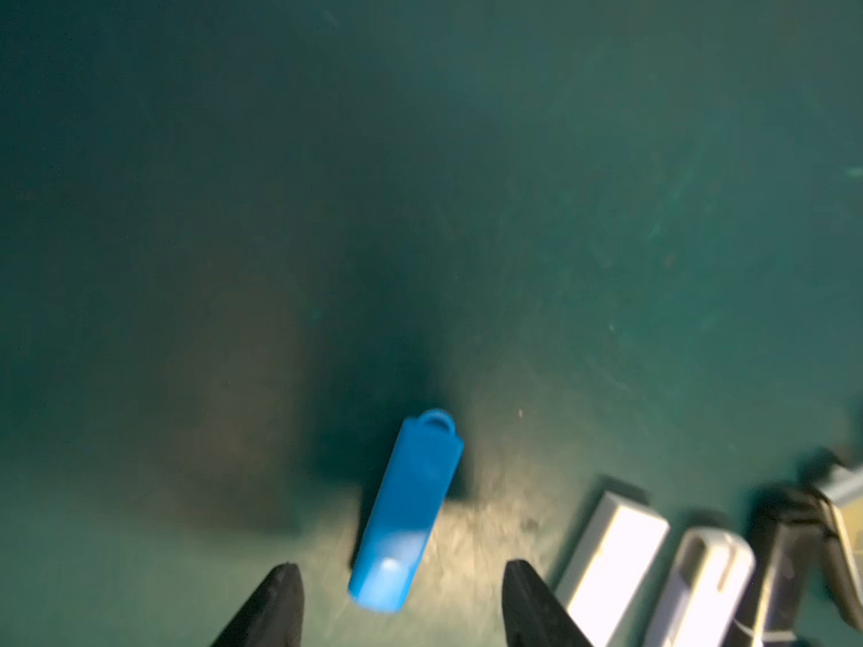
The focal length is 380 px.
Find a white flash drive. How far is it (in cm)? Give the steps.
Position in the image: (618, 546)
Edges: (573, 553), (637, 587)
Size in pixels = sqrt((637 - 573)^2 + (587 - 553)^2) = 72 px
Real size ≈ 2.1 cm
Distance from the camera = focal length * real size / size in pixels = 380 * 2.1 / 72 = 11.1 cm
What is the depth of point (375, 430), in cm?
10.4
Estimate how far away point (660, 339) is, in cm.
10.6
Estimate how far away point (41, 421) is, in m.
0.10
